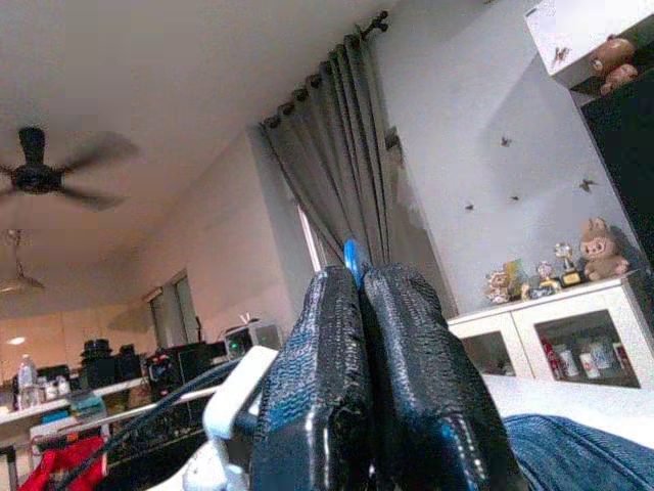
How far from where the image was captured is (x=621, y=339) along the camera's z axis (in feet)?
3.61

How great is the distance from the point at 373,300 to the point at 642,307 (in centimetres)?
138.6

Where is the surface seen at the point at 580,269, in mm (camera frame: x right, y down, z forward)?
(866, 95, 1392)

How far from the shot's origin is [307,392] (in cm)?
5.8

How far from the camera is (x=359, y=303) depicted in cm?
8.1

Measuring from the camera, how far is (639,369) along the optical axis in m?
1.07

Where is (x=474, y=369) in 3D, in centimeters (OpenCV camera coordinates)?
(2.4, 2.1, 6.6)

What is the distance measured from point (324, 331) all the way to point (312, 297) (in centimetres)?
1.3

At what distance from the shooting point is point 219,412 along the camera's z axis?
172 millimetres

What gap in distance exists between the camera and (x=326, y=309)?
7.0cm

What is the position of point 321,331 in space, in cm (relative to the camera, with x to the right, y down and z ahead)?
(-0.1, 1.4, 6.6)

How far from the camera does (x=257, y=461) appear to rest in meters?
0.06

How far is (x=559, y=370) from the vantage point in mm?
1263

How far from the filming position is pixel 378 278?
3.35 inches
